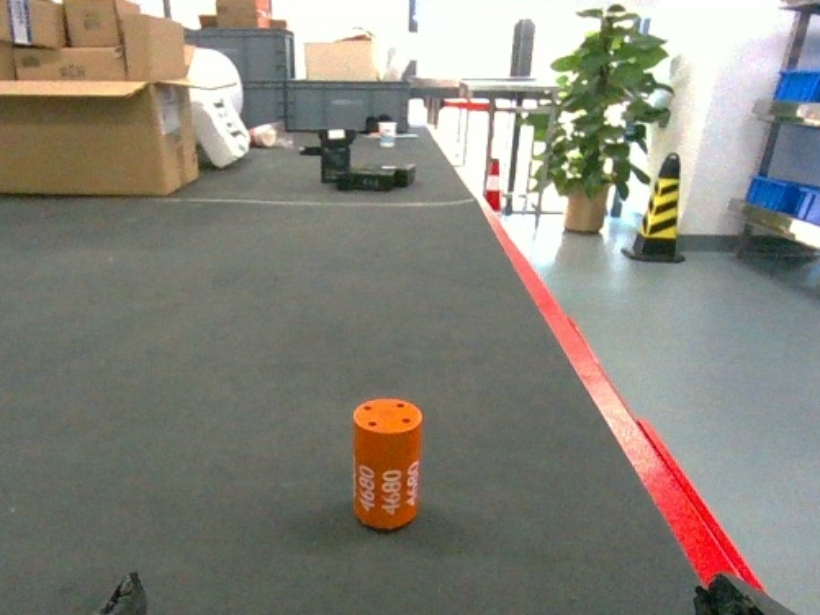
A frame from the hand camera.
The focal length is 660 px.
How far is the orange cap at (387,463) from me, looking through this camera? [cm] The depth is 41.5 centimetres.
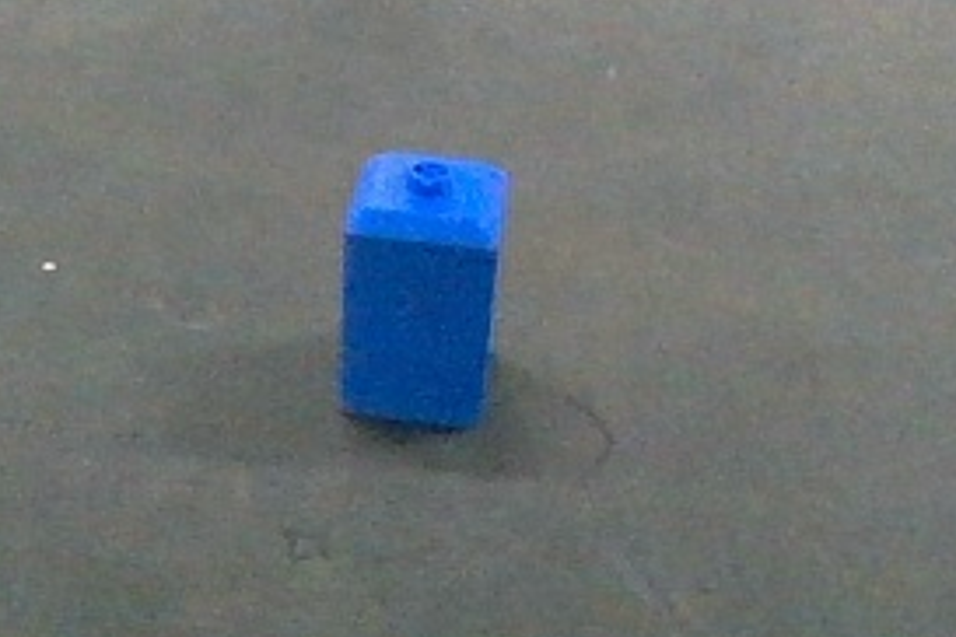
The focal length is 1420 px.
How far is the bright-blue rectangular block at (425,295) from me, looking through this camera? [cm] The depth is 41.3 centimetres.
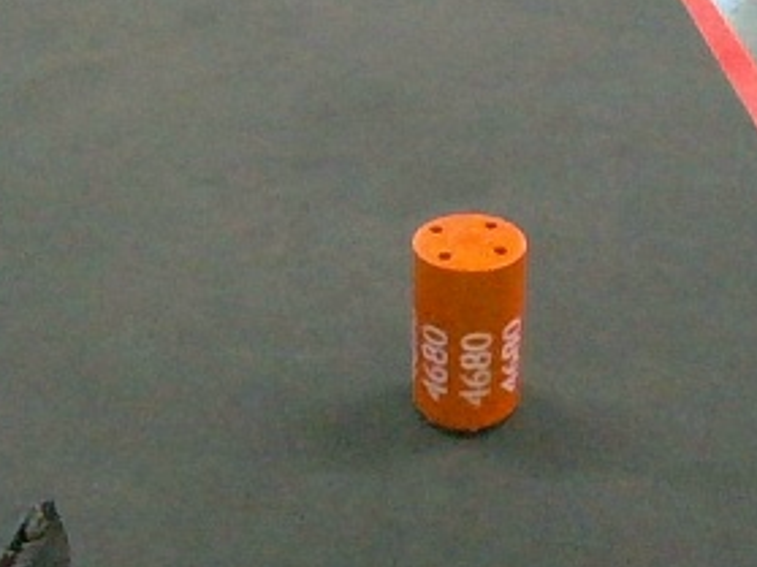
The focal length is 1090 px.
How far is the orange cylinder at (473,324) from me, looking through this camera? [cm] The depth is 41.5 centimetres.
